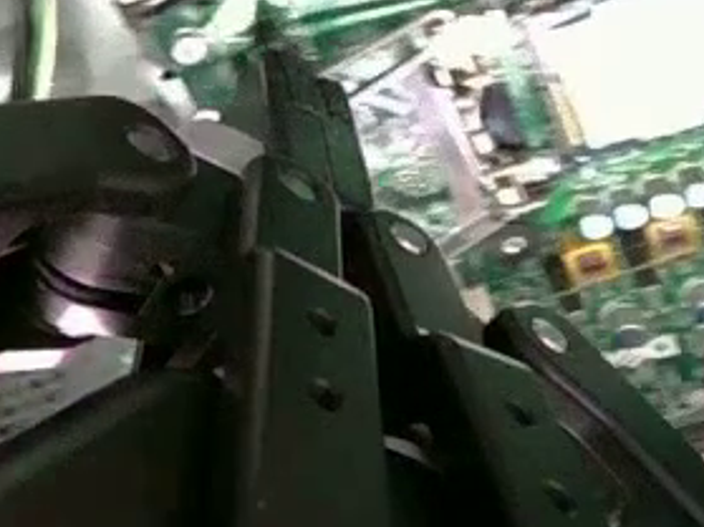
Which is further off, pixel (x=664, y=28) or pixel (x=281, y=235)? Pixel (x=664, y=28).
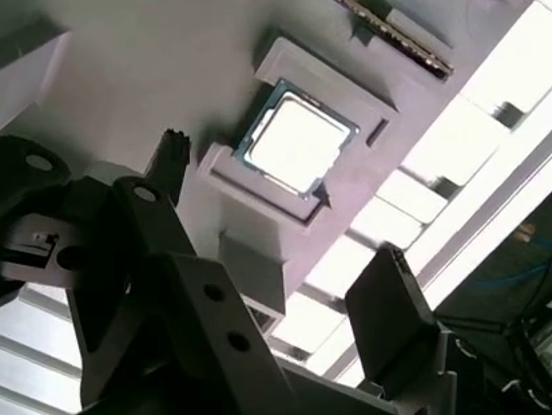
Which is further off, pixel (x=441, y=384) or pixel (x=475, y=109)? Pixel (x=475, y=109).
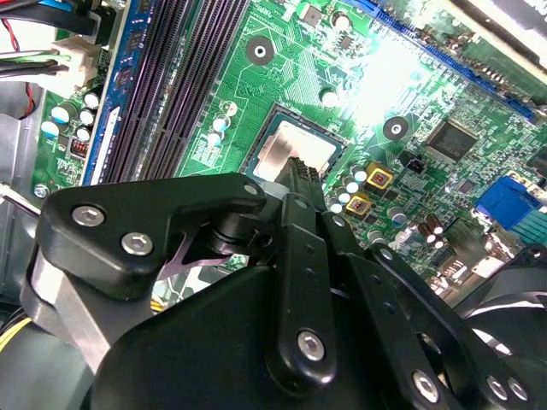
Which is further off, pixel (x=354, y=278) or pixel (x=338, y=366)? Pixel (x=354, y=278).
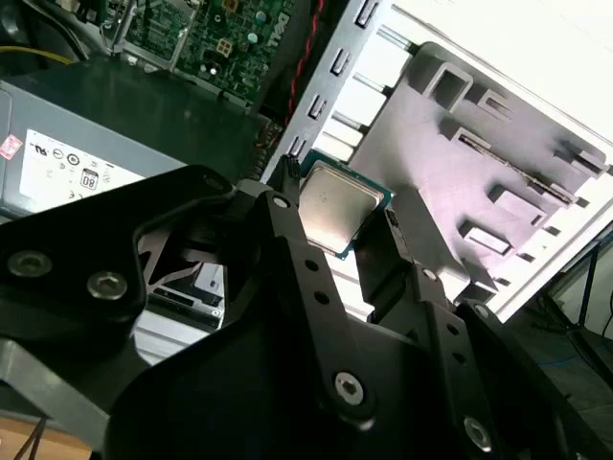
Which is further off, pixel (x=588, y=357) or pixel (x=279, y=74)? Pixel (x=588, y=357).
